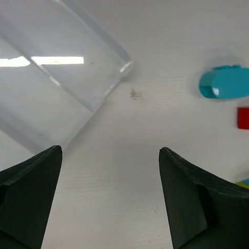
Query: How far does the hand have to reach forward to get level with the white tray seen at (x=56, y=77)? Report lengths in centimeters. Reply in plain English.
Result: Moving straight along its axis, the tool tip reaches the level of the white tray seen at (x=56, y=77) after 12.3 cm.
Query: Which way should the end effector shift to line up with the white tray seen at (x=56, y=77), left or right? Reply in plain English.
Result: From the hand's current position, the white tray seen at (x=56, y=77) is to the left.
